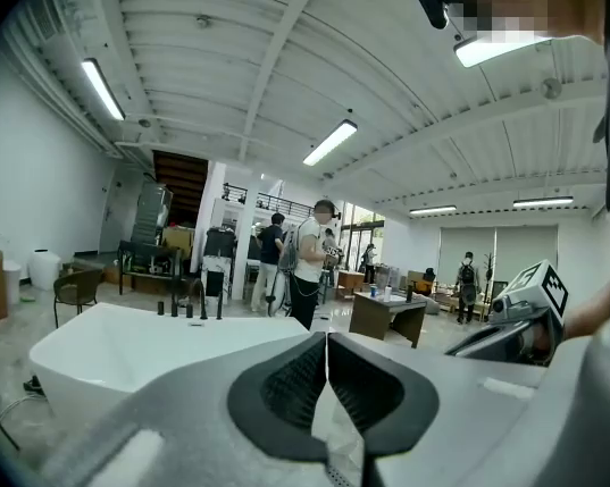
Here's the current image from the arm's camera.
So how far away from us is the spot at pixel <250, 381> in this picture (feet)? -> 0.2
Guess how far the spot at pixel <432, 122> is from the lens. I need it in feet. -> 5.1
Between the spot at pixel <234, 127> and the spot at pixel <402, 207>, how far is it (feet)? -> 14.4
